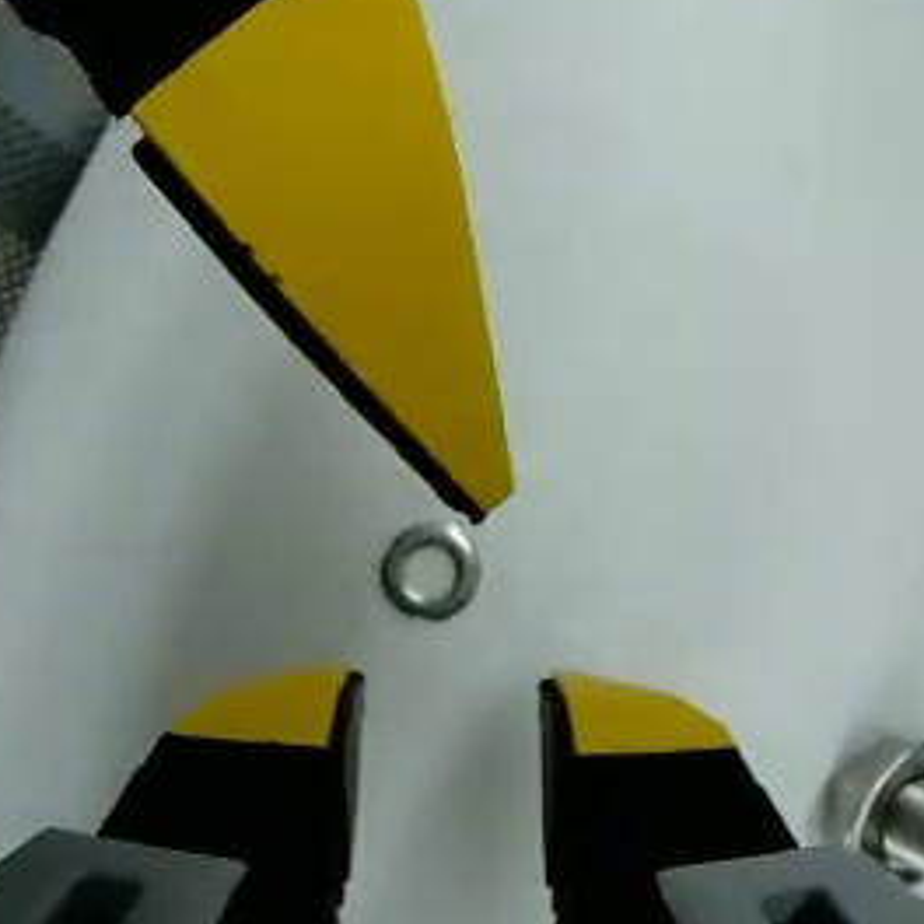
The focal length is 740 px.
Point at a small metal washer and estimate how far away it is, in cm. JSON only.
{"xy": [446, 540], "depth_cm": 14.6}
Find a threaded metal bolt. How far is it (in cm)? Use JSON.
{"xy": [904, 803], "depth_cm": 10.8}
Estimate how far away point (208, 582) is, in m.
0.145
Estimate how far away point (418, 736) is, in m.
0.136
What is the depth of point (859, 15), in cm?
18.2
